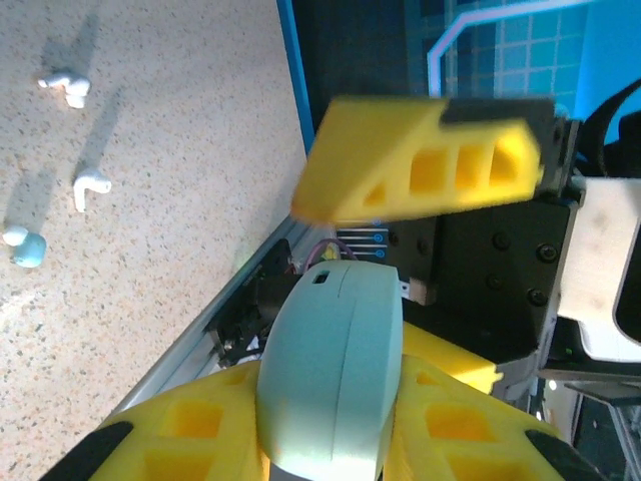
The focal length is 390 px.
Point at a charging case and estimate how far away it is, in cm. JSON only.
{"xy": [331, 381], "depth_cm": 6.6}
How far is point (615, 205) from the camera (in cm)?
12.2
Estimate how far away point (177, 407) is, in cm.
6.9
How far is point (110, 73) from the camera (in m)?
0.304
